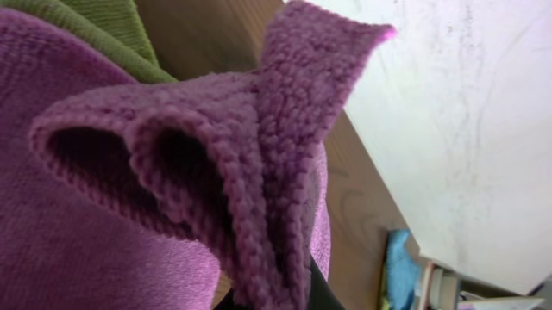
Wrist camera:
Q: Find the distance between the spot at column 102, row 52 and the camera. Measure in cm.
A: 12.2cm
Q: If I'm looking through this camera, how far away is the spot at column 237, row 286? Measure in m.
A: 0.064m
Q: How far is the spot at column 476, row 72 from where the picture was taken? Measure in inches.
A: 12.4in
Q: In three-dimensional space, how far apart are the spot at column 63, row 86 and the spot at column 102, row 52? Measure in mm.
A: 22mm
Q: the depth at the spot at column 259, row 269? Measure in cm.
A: 6.4cm
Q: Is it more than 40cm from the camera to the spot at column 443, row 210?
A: yes
